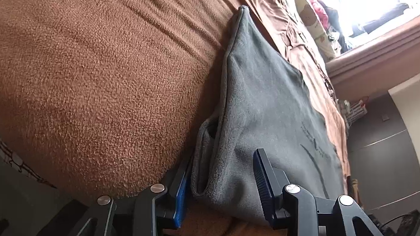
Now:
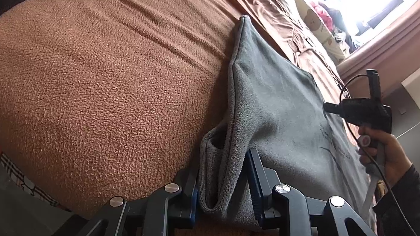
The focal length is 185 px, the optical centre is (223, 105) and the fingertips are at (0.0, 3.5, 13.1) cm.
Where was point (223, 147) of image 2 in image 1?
[214, 137]
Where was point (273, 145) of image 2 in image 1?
[260, 139]
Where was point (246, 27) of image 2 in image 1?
[244, 19]
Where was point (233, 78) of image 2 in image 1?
[226, 70]
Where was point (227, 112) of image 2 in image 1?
[219, 105]
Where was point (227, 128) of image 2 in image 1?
[218, 120]
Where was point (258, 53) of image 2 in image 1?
[252, 45]
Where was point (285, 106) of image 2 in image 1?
[272, 101]
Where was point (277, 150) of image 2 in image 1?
[264, 145]
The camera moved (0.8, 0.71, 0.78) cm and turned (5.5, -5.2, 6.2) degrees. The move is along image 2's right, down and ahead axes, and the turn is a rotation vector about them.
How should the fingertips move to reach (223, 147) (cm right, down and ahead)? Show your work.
In image 1: (214, 137)
Lens distortion: small
With the camera's turn undone = (214, 137) rotated by (-5.5, 5.2, -6.2) degrees = (235, 156)
Parallax in x = 235 - 223 = 12 px
Pixels from centre = 235 - 223 = 12 px
Depth = (focal length × move right - pixels from centre × move ahead) / parallax = (185 × 0.8 - 12 × 0.78) / 12 = (148 - 9.36) / 12 = 138.64 / 12 = 11.6 cm
Right of the camera = (x - centre x) × depth / focal length = (223 - 223) × 11.6 / 185 = 0.0 cm
Down from the camera = (y - centre y) × depth / focal length = (147 - 105) × 11.6 / 185 = 2.6 cm
Offset = (right, down, depth) - fingertips = (0.0, 2.6, 11.6) - (0.0, 3.5, 13.1) = (0.0, -0.9, -1.5) cm
Would the fingertips close on that exact spot? maybe
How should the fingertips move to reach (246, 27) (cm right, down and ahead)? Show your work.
In image 1: (244, 19)
Lens distortion: small
With the camera's turn undone = (244, 19) rotated by (-5.5, 5.2, -6.2) degrees = (252, 36)
Parallax in y = 36 - 27 = 9 px, too small to triangulate
Estimated depth ≈ 26.8 cm
Right of the camera ≈ 3.6 cm
Down from the camera ≈ -12.1 cm
Offset = (right, down, depth) - fingertips = (3.6, -12.1, 26.8) - (0.0, 3.5, 13.1) = (3.6, -15.6, 13.7) cm
Would the fingertips close on that exact spot? no
